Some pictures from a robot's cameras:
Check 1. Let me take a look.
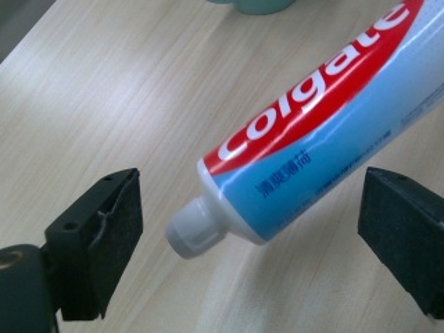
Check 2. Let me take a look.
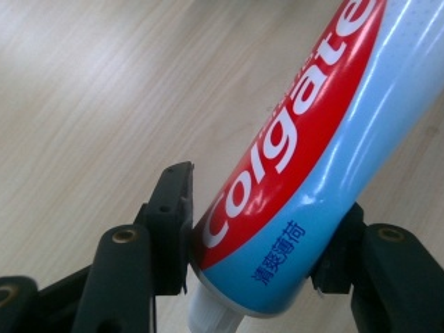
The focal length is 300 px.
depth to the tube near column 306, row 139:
0.064 metres
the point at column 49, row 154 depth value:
0.219 metres
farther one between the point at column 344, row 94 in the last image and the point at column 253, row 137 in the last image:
the point at column 253, row 137 in the last image
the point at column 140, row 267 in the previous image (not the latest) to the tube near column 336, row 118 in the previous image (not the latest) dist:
0.146 metres
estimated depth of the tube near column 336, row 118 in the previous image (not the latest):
0.090 metres
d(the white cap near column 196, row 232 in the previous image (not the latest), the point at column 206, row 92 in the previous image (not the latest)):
0.146 metres
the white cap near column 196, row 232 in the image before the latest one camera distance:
0.101 metres
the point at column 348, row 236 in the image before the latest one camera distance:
0.151 metres
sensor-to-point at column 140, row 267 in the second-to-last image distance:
0.183 metres
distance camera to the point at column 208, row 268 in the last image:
0.072 metres
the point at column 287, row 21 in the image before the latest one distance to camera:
0.228 metres
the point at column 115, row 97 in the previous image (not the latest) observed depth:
0.258 metres
